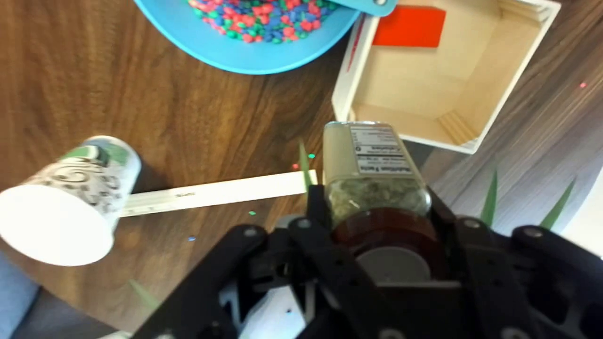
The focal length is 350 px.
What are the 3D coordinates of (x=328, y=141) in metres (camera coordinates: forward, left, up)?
(0.188, -0.013, 0.016)

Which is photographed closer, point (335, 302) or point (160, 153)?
point (335, 302)

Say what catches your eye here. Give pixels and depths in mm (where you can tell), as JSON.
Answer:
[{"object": "box", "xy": [346, 89], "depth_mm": 295}, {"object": "glass container", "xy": [370, 155]}]

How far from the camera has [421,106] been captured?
356 mm

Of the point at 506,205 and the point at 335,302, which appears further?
the point at 506,205

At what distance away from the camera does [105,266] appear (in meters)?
0.481

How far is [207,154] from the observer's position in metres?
0.384

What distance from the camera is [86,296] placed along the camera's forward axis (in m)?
0.516

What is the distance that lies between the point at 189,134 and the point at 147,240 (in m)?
0.177

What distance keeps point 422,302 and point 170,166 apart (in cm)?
35.6

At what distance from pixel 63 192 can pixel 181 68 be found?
148mm

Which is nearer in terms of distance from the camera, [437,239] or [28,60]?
[437,239]

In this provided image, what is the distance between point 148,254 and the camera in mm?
469

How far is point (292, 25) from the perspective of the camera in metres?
0.274

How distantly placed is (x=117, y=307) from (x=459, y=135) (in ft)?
1.764

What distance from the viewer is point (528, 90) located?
35.3cm

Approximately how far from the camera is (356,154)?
0.163m

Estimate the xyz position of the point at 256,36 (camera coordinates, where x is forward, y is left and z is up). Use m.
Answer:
(0.283, 0.039, 0.111)
